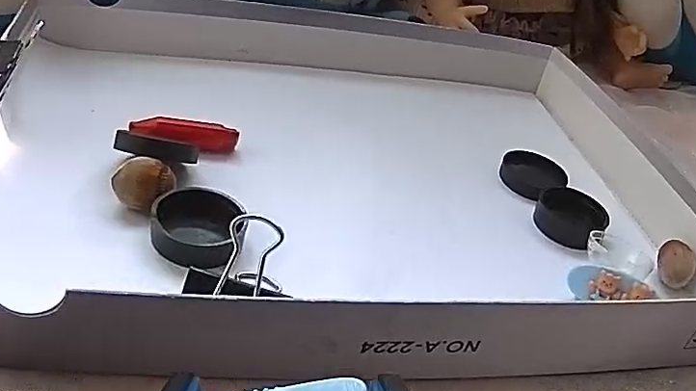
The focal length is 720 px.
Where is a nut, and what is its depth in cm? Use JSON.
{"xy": [140, 181], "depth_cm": 24.9}
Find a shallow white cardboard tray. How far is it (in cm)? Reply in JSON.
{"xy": [376, 129], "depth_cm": 34.0}
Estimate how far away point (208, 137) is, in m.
0.293
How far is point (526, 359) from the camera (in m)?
0.214
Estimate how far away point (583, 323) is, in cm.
20.8
